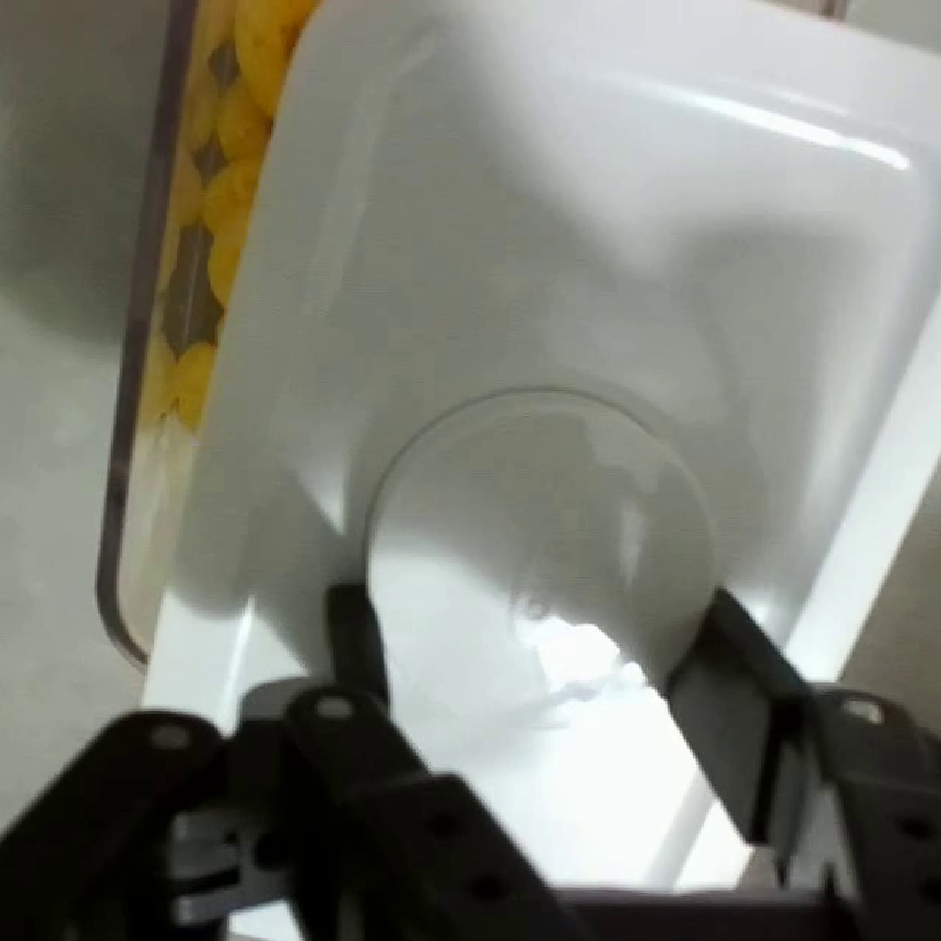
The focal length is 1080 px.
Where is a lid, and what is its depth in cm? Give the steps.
Position in the image: (644, 222)
Endpoints: (231, 299), (906, 523)
Size in the image = sqrt((906 - 231)^2 + (523 - 299)^2) = 711 px
Real size ≈ 11.0 cm
Depth = focal length * real size / size in the image = 1080 * 11.0 / 711 = 16.7 cm
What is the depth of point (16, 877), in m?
0.09
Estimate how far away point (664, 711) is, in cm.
18.6
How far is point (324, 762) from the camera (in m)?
0.11
